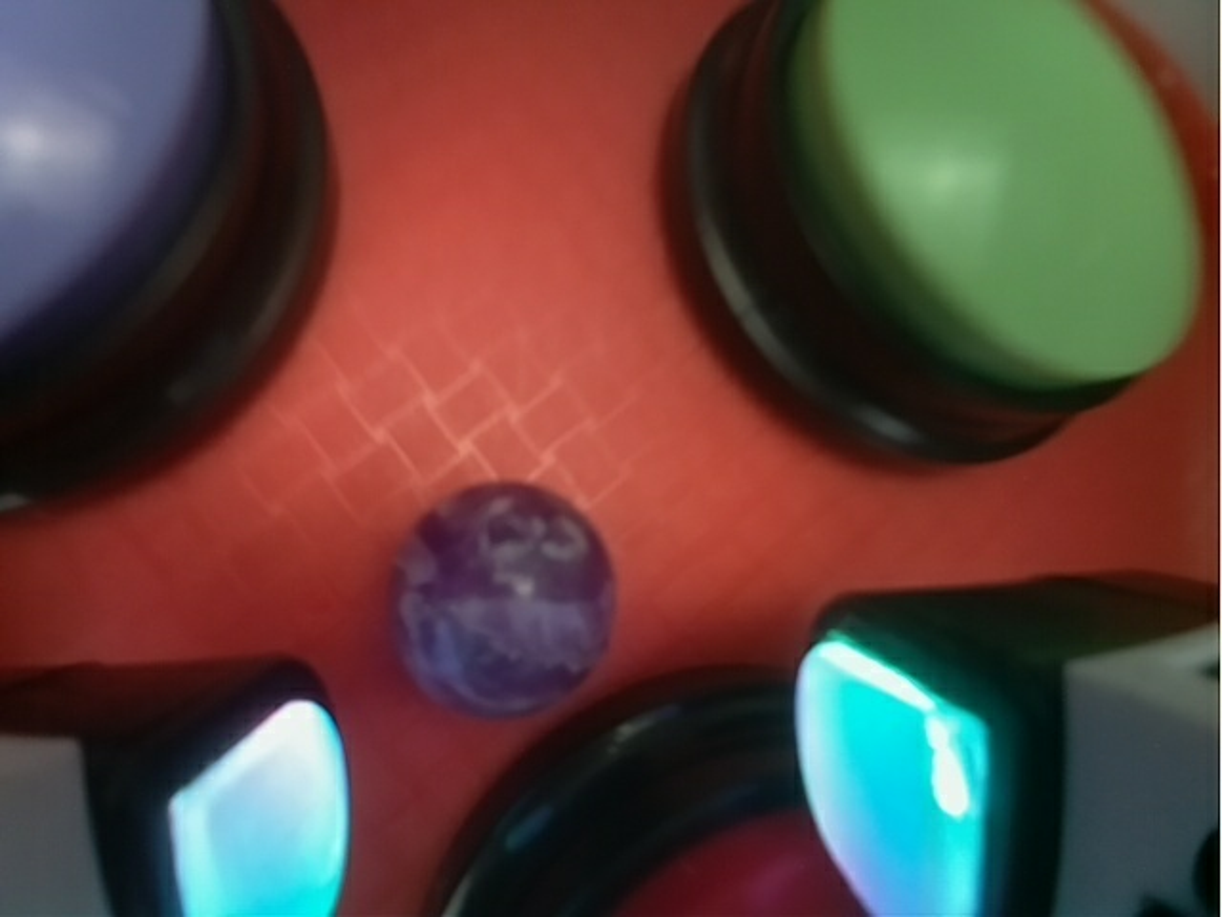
Q: Compare the depth of the red-domed button located at (x=631, y=824) and the bare red plastic tray located at (x=518, y=287); which is closer to the camera? Answer in a sentence.
A: The nearer one is the red-domed button.
Q: narrower than 4cm, the small mottled purple marble-like ball located at (x=506, y=598)?
A: Yes
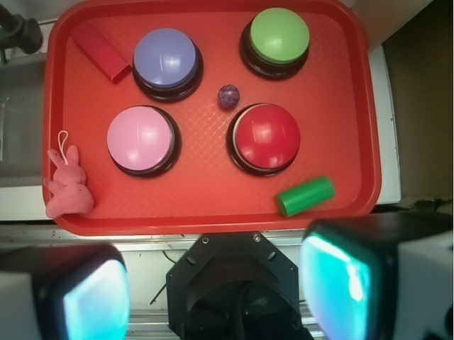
Q: narrower than 3cm, the lavender-domed round push button located at (x=168, y=60)?
A: No
